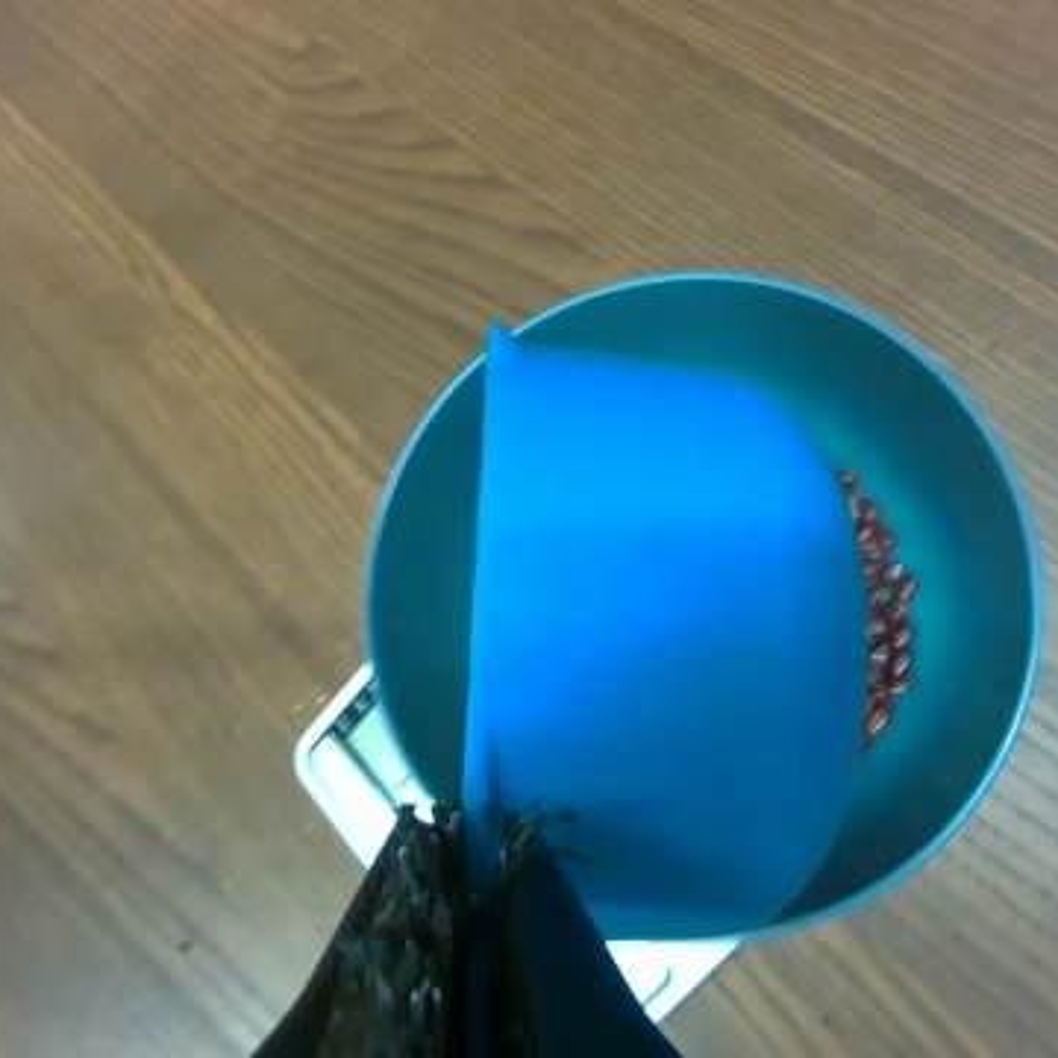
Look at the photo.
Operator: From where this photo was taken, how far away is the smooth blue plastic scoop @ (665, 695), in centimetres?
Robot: 10.0cm.
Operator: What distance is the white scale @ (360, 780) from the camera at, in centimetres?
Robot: 34.7cm.
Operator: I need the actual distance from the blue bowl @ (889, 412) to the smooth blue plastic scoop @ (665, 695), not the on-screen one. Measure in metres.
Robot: 0.187m.
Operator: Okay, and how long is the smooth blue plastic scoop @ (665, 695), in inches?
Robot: 2.8in.
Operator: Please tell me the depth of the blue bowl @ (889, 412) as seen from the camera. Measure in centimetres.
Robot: 25.8cm.
